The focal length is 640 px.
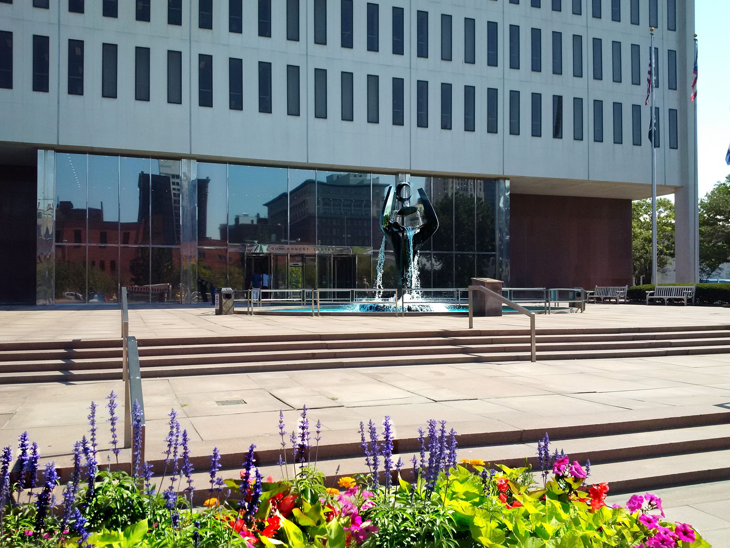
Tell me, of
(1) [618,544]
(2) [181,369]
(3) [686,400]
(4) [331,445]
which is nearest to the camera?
(1) [618,544]

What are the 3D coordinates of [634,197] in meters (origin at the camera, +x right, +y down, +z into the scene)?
(18.15, -5.16, 43.03)

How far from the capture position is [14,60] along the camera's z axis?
26.2 metres

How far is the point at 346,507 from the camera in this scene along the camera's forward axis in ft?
11.2

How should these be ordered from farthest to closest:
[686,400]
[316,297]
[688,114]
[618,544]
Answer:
[688,114]
[316,297]
[686,400]
[618,544]

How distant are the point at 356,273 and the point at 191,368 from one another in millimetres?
22728

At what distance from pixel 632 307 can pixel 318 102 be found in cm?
1726

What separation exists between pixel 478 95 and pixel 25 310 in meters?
23.8

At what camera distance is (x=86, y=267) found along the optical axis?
92.9 ft

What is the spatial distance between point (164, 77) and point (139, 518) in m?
28.1

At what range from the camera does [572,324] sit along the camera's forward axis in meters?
15.9

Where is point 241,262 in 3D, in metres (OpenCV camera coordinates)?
(-5.91, -0.57, 30.53)

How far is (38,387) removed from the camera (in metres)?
8.92

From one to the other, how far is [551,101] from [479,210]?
23.8ft

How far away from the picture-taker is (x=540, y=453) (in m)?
4.21

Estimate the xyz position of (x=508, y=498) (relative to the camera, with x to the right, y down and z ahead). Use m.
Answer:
(0.84, 1.31, 3.75)

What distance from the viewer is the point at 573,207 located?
43188 mm

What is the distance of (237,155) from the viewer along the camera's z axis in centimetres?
2950

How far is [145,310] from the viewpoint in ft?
80.2

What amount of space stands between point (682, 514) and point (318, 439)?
9.33ft

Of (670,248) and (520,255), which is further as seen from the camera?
(670,248)

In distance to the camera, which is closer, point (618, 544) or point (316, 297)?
point (618, 544)

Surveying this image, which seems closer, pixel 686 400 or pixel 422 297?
pixel 686 400
